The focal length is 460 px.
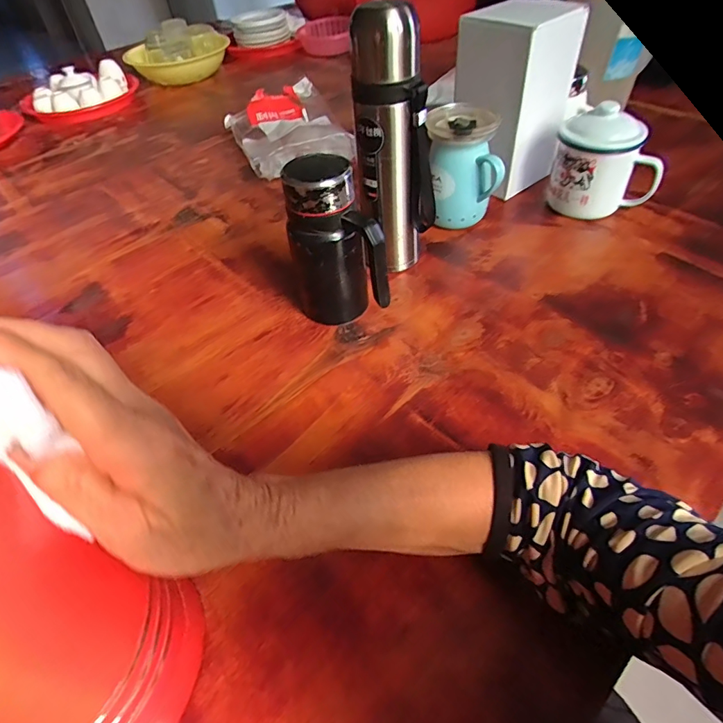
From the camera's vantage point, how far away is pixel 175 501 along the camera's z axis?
7.19 inches

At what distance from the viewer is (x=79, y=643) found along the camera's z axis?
0.213 metres

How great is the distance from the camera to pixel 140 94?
1108 millimetres

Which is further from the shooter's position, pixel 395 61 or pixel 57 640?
pixel 395 61

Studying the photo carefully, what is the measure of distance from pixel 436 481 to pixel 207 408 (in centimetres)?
25.2

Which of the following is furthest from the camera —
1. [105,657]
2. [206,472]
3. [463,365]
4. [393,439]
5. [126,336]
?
[126,336]

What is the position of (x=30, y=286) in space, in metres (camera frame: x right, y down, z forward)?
(-0.404, -0.092, 0.567)

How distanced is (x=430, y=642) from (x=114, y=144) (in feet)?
3.314

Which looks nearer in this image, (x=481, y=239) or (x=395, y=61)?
(x=395, y=61)

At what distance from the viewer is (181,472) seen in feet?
0.606

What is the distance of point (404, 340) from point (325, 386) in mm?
96

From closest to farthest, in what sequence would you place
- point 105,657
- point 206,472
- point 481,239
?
1. point 206,472
2. point 105,657
3. point 481,239

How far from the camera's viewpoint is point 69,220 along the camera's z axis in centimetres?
67.4

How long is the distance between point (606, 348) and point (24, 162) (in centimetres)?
106.9

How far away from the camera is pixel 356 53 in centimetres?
40.3

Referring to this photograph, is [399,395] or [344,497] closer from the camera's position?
[344,497]

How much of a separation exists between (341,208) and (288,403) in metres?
0.180

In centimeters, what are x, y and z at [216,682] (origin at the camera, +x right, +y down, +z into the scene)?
(-9.0, 19.9, 28.8)

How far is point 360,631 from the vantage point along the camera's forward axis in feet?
0.985

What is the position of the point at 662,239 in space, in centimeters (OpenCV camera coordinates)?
(36.2, -14.7, 55.7)

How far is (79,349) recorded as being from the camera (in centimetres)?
18.6

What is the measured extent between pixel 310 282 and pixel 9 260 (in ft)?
1.463

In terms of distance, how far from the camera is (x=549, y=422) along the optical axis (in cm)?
39.1
